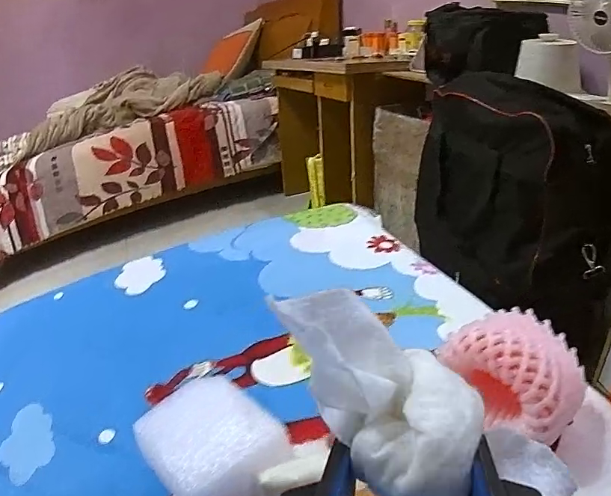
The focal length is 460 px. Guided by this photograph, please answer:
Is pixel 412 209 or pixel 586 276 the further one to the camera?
pixel 412 209

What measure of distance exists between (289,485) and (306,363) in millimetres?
137

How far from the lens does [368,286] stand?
40.7 cm

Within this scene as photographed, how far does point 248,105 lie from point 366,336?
2.274 metres

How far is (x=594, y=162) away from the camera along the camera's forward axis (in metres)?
0.710

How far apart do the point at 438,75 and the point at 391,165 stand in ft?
1.345

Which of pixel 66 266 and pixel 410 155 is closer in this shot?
pixel 410 155

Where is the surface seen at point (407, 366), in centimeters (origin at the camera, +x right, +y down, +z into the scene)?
(2.6, 3.0, 11.1)

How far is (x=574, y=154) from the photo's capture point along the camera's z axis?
70.9cm

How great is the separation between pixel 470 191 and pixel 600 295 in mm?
349

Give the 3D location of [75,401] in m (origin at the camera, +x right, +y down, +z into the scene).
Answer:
(-0.188, 0.107, 0.317)

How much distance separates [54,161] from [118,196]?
381mm

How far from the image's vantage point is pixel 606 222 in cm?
75.4

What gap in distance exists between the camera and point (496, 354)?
0.685 feet

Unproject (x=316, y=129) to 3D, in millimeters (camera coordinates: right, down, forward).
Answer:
(38, -602, 2288)

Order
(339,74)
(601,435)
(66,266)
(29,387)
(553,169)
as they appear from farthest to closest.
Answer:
(66,266) > (339,74) > (553,169) > (29,387) > (601,435)

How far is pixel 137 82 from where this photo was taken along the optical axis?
2844mm

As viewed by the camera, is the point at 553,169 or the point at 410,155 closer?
the point at 553,169

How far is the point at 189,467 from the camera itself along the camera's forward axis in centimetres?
19.0

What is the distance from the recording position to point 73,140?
2389 mm

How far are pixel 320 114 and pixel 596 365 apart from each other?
1344 mm

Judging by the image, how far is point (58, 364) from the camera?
0.364 metres

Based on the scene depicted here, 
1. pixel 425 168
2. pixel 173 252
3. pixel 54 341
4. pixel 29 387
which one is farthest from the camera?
pixel 425 168
